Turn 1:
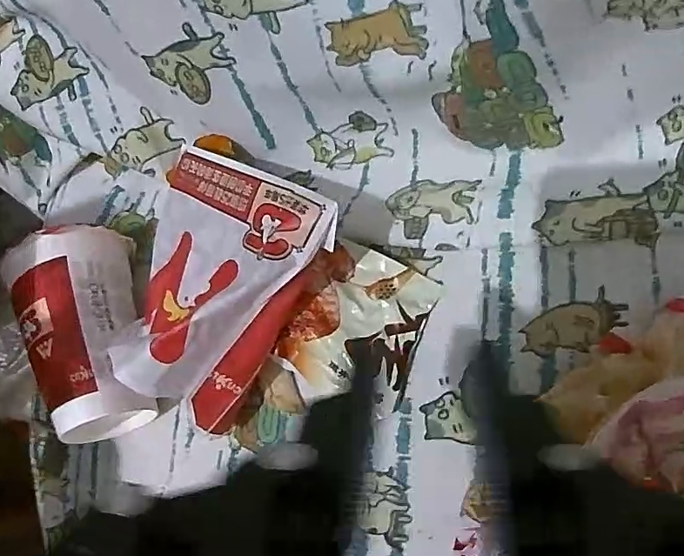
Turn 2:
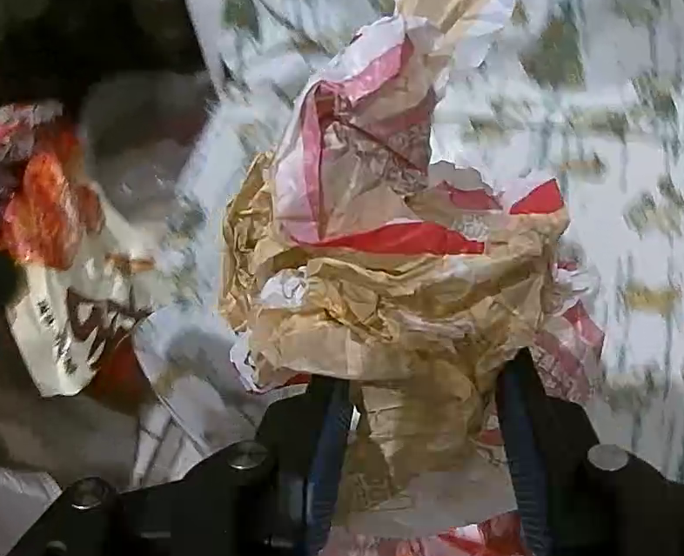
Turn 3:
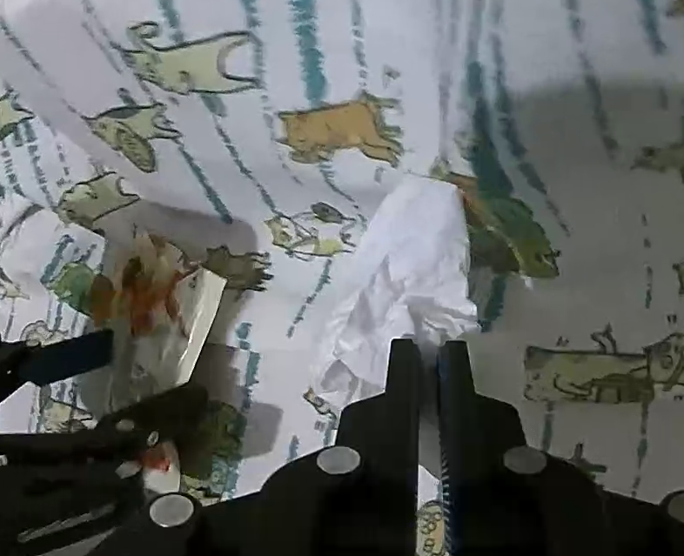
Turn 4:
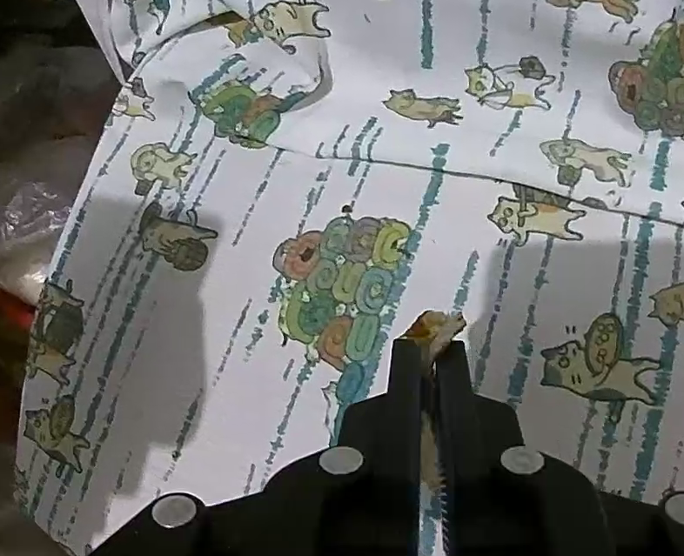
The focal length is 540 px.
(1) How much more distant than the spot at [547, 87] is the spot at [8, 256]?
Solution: 16.2 centimeters.
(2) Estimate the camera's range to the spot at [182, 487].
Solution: 23.9 centimeters.
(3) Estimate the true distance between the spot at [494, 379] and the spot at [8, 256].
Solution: 41.1 centimeters.
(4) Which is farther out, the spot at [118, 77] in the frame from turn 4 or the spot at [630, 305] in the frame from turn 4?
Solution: The spot at [118, 77] in the frame from turn 4.
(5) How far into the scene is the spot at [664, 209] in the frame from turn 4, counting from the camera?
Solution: 21.2 centimeters.
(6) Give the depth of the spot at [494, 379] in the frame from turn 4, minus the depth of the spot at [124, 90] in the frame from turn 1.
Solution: -5.6 centimeters.
